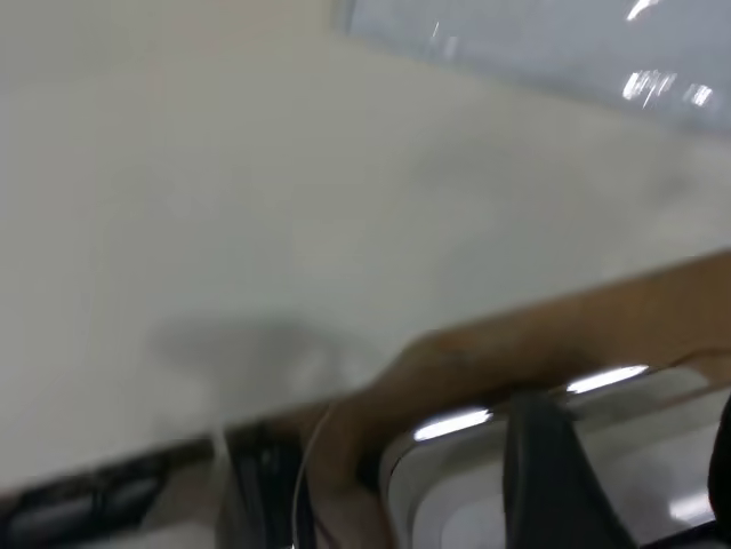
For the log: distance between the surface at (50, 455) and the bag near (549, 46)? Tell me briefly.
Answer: Around 45.3 centimetres, point to point.
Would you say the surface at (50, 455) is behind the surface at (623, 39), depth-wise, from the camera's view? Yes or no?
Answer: No
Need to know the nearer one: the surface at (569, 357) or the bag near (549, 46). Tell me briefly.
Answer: The bag near (549, 46) is nearer.
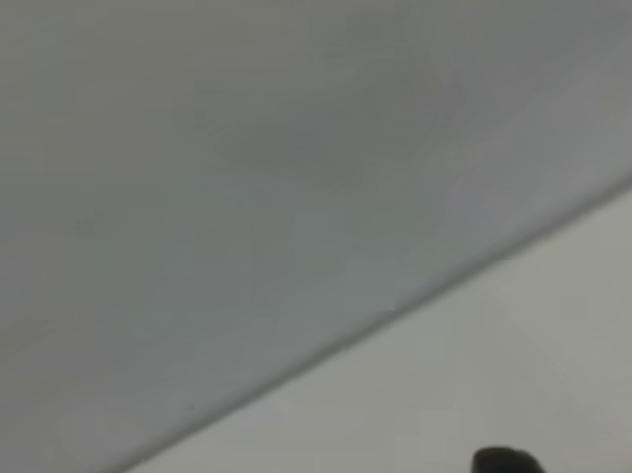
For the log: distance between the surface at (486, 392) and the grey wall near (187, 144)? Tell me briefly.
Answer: Around 37.0 centimetres, point to point.
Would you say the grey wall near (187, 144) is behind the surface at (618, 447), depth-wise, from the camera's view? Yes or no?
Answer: No
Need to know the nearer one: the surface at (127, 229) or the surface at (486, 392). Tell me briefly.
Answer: The surface at (127, 229) is nearer.
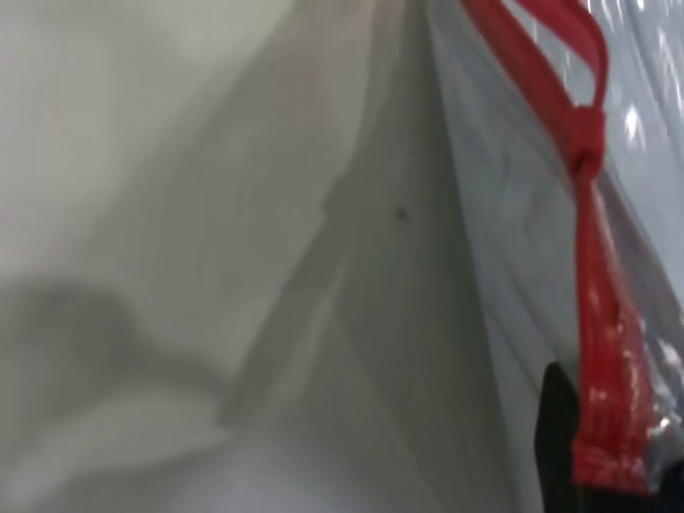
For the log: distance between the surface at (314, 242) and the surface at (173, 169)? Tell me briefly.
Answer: Around 4.0 centimetres, point to point.
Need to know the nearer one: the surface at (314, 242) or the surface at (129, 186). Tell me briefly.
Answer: The surface at (129, 186) is nearer.
